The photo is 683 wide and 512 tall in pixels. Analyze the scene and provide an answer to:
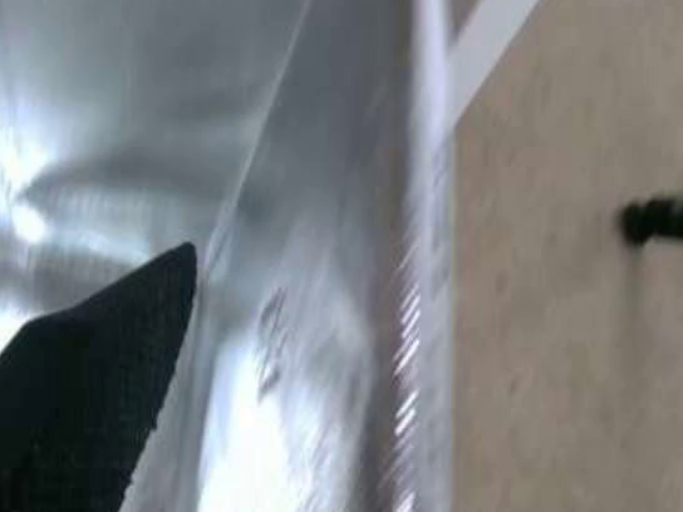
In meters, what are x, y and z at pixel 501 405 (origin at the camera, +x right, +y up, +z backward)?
(0.111, -0.079, -0.416)

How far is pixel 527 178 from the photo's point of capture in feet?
1.58

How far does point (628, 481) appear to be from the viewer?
1.432ft

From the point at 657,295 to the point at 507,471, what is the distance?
0.20 m

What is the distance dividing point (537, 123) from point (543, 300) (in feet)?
0.39

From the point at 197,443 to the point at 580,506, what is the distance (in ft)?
0.86

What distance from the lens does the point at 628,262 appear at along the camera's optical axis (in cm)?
49.4

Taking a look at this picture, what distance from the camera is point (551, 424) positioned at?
427 mm

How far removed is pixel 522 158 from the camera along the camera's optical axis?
48.4 cm

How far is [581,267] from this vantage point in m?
0.47

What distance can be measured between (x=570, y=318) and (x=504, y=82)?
0.16 metres

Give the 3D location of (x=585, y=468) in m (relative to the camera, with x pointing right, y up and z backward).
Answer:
(0.176, -0.116, -0.427)

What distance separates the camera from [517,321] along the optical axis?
44.0cm

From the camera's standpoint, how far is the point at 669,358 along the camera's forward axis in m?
0.48

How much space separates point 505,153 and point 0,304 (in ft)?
1.15

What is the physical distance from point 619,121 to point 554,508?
0.28 m

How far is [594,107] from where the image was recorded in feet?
1.74

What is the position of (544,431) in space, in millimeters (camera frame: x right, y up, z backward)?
(144, -94, -423)
